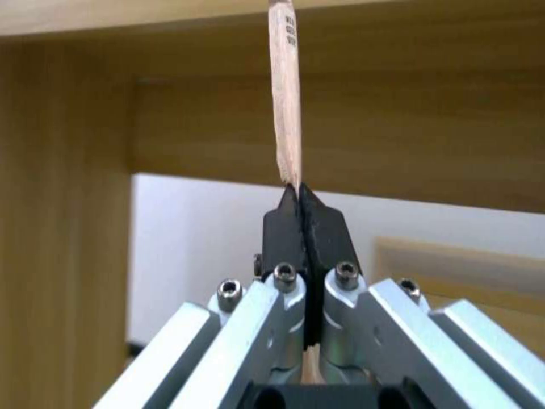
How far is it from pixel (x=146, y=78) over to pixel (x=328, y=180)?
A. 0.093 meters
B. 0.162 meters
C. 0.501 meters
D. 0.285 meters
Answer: C
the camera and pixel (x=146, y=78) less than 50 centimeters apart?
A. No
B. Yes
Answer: A
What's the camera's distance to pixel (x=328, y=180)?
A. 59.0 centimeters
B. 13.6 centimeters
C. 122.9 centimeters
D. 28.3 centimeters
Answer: A
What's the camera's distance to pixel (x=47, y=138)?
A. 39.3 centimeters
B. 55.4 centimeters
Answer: B
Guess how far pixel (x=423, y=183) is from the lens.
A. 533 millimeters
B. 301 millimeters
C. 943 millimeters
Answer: A
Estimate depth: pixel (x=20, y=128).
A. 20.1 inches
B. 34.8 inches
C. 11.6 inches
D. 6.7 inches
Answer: A
